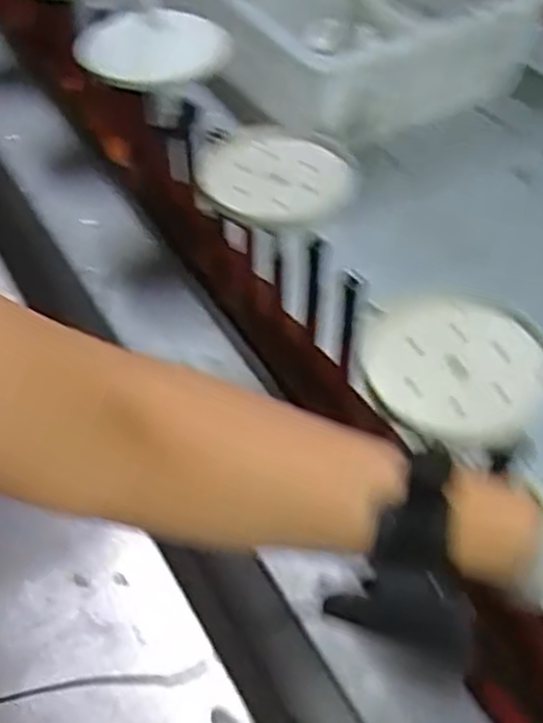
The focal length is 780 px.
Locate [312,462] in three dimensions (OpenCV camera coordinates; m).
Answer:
(0.018, 0.044, 0.340)

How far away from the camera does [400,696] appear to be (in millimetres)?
508

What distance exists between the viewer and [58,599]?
73.4cm

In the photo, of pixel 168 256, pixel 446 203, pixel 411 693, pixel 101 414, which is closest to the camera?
pixel 101 414

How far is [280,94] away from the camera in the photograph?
893 millimetres

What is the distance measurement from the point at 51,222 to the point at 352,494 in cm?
60.9

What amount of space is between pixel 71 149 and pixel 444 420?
62.6 cm

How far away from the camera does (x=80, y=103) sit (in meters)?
0.938

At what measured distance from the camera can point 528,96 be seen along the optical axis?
3.213ft

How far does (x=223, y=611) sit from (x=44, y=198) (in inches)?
19.09

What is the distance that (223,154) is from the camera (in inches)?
23.15

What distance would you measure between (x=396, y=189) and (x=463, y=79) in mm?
182

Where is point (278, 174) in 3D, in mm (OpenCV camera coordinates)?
(5, -137, 583)

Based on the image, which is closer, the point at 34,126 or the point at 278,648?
the point at 278,648

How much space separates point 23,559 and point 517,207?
2.112 ft

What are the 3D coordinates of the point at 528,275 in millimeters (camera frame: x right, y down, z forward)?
(281, -93, 868)

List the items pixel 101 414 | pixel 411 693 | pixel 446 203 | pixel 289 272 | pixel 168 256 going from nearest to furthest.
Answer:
pixel 101 414, pixel 411 693, pixel 289 272, pixel 168 256, pixel 446 203

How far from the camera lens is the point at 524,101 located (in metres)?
0.974

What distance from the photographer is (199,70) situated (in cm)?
68.8

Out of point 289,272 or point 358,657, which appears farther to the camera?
point 289,272

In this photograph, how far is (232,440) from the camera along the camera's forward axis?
33.7 centimetres

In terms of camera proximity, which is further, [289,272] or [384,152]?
[384,152]

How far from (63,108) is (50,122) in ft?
0.159
